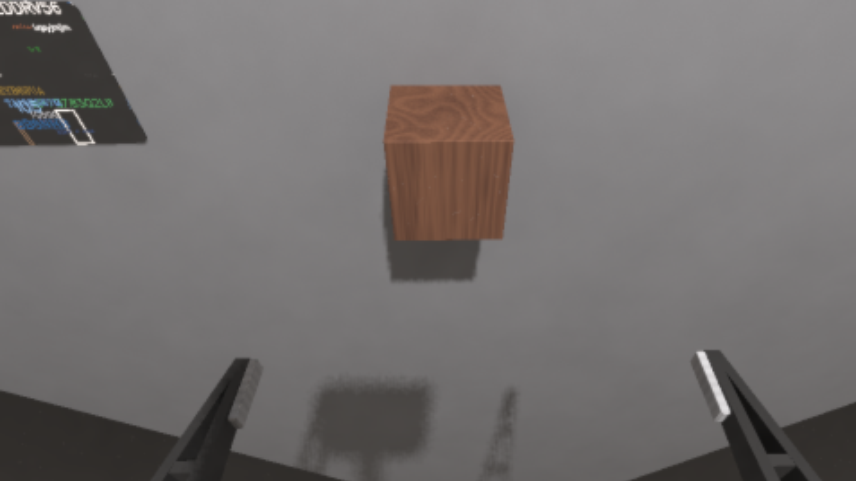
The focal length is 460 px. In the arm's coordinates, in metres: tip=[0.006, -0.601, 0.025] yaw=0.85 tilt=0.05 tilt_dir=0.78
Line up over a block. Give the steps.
Block: pixel (447, 160)
Going straight down, the gripper lands at: (459, 178)
Gap right in the picture ~ -0.004 m
Gap up in the picture ~ 0.007 m
Picture right, in the arm's axes = (cos(yaw), sin(yaw)) = (cos(0.85), sin(0.85)) = (0.660, 0.751)
Picture up, in the arm's axes = (-sin(yaw), cos(yaw)) = (-0.751, 0.660)
Move = gap right * picture right + gap up * picture up = -0.004 * (0.660, 0.751) + 0.007 * (-0.751, 0.660) = (-0.008, 0.002) m
Goal = tip + move = (0.006, -0.601) + (-0.008, 0.002) = (-0.002, -0.599) m
Length of the move = sqrt((-0.008)**2 + 0.002**2) = 0.008 m
Lined up to begin with (within 0.02 m)? 0.008 < 0.02, so yes
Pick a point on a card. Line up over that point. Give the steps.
Card: pixel (58, 79)
Going straight down, the gripper lands at: (459, 178)
Gap right in the picture ~ -0.153 m
Gap up in the picture ~ 0.026 m
Picture right, in the arm's axes = (cos(yaw), sin(yaw)) = (cos(0.85), sin(0.85)) = (0.660, 0.751)
Picture up, in the arm's axes = (-sin(yaw), cos(yaw)) = (-0.751, 0.660)
Move = gap right * picture right + gap up * picture up = -0.153 * (0.660, 0.751) + 0.026 * (-0.751, 0.660) = (-0.121, -0.098) m
Goal = tip + move = (0.006, -0.601) + (-0.121, -0.098) = (-0.115, -0.699) m
Length of the move = sqrt((-0.121)**2 + (-0.098)**2) = 0.156 m
Lined up to begin with (within 0.02 m)? 0.156 >= 0.02, so no
